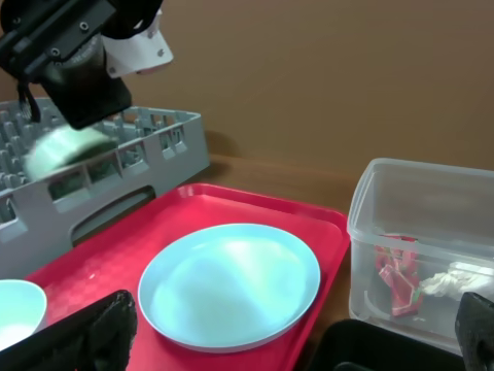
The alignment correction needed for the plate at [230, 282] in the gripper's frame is 7.3 cm to the left and 17.5 cm down.
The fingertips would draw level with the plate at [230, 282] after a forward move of 21.2 cm.
